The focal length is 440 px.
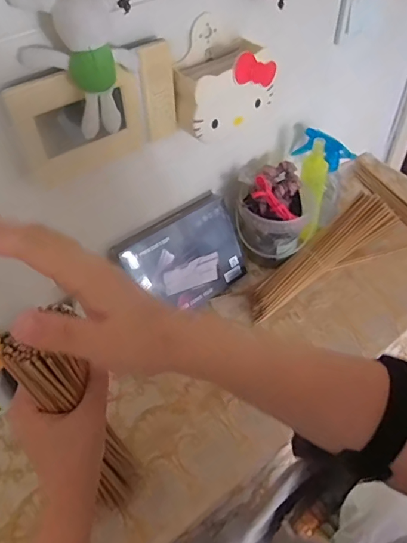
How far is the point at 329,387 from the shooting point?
1.117 feet

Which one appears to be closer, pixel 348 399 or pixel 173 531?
pixel 348 399

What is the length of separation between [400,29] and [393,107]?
0.658 ft

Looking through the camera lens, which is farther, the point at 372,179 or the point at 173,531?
the point at 372,179

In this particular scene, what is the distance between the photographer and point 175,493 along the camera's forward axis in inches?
23.43

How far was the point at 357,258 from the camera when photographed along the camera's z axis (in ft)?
2.581

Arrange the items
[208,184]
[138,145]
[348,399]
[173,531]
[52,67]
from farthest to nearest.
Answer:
[208,184] > [173,531] > [138,145] > [52,67] > [348,399]

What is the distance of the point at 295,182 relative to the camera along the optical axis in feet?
2.321

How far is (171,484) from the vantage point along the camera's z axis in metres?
0.598

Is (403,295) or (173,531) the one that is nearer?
(173,531)

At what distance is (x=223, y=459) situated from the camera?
2.040ft

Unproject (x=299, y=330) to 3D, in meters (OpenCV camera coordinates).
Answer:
(0.148, 0.085, 0.716)

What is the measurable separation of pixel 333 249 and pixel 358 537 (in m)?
0.424

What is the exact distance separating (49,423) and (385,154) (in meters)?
0.948

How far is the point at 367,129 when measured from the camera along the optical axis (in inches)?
37.35

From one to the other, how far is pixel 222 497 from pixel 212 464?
38mm

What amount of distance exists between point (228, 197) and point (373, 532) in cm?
53.1

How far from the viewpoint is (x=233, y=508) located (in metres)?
0.657

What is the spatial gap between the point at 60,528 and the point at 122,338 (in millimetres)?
167

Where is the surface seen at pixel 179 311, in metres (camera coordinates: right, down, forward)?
(-0.017, 0.025, 0.312)

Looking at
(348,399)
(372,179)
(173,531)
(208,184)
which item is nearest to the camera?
(348,399)

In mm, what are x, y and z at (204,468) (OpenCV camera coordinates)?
(1, 242, 614)

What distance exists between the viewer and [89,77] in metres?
0.380
